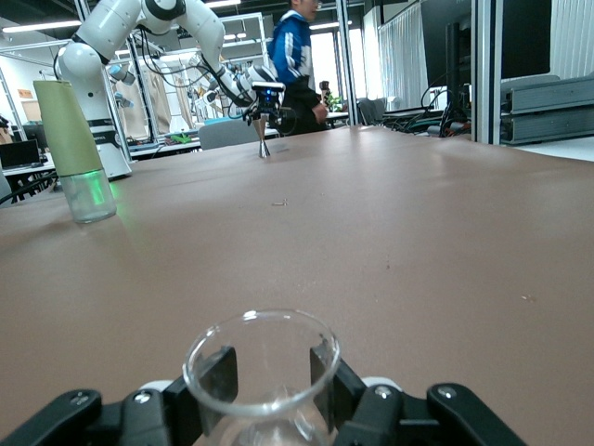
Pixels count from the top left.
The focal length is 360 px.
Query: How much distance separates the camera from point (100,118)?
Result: It's about 1.08 m away.
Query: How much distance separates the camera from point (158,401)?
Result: It's about 0.11 m away.
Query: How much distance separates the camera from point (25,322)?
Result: It's about 0.30 m away.
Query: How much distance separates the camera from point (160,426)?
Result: It's about 0.09 m away.
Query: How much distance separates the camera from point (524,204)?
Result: It's about 0.40 m away.
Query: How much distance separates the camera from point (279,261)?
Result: It's about 0.35 m away.
